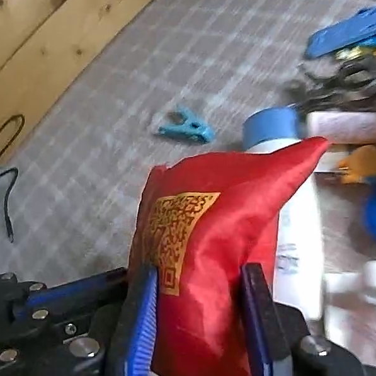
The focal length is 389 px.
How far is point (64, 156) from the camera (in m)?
0.418
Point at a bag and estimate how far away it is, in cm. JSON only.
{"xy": [211, 231], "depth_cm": 11.2}
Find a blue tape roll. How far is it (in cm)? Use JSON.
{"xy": [271, 125], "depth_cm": 25.6}
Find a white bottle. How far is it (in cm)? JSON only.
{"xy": [299, 238], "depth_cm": 21.0}
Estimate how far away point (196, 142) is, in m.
0.327
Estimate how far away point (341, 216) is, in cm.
22.7
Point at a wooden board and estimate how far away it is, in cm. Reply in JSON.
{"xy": [22, 5], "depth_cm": 44.7}
